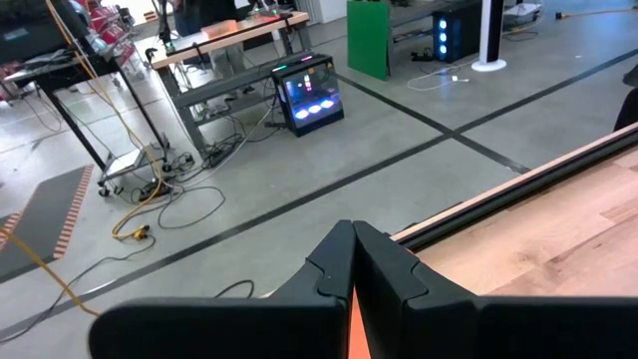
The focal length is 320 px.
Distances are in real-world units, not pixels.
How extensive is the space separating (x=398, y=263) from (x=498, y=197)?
46.9 centimetres

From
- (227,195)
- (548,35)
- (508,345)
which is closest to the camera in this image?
(508,345)

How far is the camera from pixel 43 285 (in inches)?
74.39

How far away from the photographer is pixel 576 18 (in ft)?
11.47

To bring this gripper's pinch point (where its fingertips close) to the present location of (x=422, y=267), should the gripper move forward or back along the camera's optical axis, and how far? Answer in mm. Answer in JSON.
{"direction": "back", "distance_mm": 36}

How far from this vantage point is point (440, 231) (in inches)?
17.80

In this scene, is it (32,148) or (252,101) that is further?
(32,148)

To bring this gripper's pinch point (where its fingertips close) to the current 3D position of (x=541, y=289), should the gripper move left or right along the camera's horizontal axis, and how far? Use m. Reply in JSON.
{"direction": "right", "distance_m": 0.241}

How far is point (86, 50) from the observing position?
2171 mm

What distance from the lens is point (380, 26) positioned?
311.0 cm

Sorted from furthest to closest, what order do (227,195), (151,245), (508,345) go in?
(227,195) > (151,245) > (508,345)

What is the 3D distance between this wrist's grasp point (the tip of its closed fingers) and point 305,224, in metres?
1.74

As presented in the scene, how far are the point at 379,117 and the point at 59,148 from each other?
379.5cm

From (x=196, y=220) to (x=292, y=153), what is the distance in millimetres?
873

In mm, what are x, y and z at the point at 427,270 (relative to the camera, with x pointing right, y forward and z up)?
(23, 71, -20)

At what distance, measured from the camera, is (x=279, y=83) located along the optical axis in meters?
2.48

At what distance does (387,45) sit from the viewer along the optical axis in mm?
3145

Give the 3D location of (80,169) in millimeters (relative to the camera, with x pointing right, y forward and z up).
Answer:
(-2398, 3168, 133)

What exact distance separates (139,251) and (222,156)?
41.67 inches

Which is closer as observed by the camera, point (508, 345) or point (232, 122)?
point (508, 345)

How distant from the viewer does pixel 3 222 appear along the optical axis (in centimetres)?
261.7

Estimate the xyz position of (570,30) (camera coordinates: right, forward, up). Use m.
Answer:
(2.533, 3.252, 1.549)

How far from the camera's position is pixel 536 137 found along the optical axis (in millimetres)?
2008

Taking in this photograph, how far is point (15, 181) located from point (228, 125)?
2273 mm

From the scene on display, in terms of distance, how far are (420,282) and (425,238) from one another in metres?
0.40

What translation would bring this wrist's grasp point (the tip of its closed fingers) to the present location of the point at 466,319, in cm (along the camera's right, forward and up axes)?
(0.8, -7.0, 0.2)

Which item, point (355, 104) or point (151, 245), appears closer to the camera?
point (151, 245)
